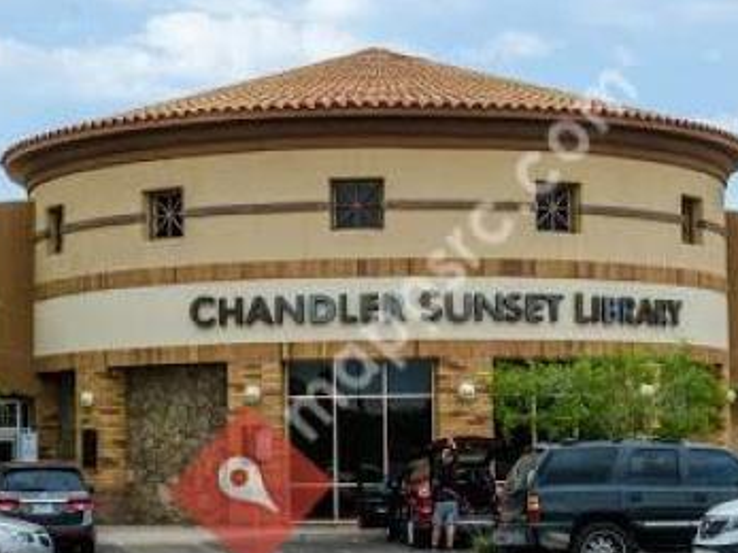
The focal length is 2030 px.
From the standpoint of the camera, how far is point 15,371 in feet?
147

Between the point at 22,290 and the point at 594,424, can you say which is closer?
the point at 594,424

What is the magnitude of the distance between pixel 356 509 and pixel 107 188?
8.50m

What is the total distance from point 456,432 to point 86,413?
803cm

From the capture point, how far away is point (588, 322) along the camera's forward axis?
41.2 meters

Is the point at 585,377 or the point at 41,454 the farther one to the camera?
the point at 41,454

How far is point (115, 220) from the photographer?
42.3m

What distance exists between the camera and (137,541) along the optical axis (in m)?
37.5

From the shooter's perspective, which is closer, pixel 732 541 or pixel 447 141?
pixel 732 541

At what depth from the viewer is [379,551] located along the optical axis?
33723 millimetres

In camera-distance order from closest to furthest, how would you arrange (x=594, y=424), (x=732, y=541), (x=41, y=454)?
1. (x=732, y=541)
2. (x=594, y=424)
3. (x=41, y=454)

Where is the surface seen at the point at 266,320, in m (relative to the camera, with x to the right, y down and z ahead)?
(-2.04, 0.87, 40.60)

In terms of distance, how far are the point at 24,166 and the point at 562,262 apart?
12.5m

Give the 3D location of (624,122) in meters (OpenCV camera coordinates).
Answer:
(5.24, -3.17, 41.76)

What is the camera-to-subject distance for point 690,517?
2529cm

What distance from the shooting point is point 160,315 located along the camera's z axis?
4140 cm

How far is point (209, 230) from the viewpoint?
41104 millimetres

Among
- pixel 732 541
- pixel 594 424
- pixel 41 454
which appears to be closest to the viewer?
pixel 732 541

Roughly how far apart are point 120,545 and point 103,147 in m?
9.76

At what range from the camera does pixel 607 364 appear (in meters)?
37.5

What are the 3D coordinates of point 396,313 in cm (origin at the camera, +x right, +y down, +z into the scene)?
(55, 74, 4040)

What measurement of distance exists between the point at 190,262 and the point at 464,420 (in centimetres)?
638

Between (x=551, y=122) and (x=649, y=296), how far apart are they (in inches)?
167
